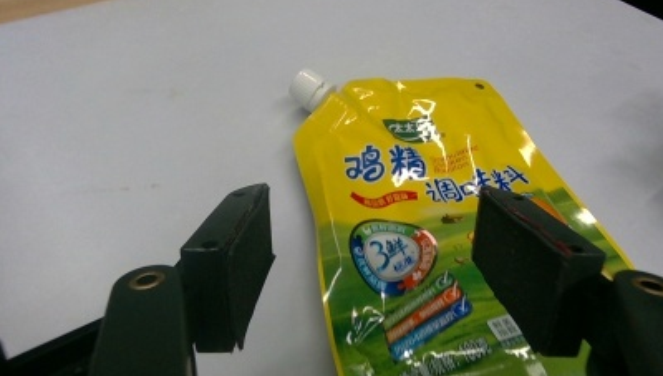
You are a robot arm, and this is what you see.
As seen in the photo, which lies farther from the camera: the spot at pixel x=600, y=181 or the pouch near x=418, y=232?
The spot at pixel x=600, y=181
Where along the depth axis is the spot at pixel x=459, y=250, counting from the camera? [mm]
152 millimetres
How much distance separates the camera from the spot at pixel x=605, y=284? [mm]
65 millimetres
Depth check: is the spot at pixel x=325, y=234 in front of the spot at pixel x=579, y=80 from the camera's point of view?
Yes
